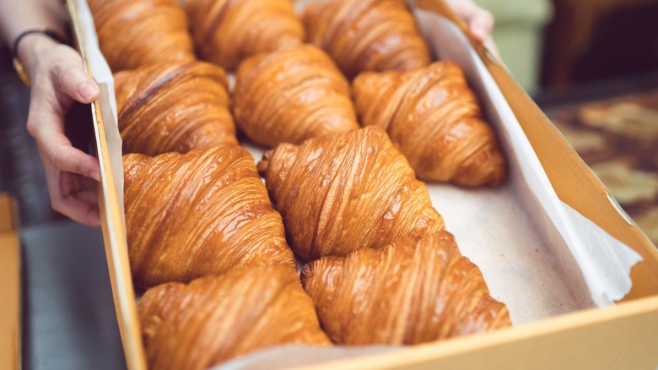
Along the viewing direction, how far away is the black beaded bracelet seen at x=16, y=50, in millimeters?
Approximately 764 millimeters.
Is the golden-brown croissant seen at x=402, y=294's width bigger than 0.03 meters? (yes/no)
yes
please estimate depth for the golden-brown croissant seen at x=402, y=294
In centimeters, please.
Maybe 56.2 centimeters.
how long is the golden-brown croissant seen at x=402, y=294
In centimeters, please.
I'd say 14.2 centimeters.
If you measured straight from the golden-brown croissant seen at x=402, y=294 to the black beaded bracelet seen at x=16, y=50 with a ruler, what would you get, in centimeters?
About 45.4 centimeters apart.
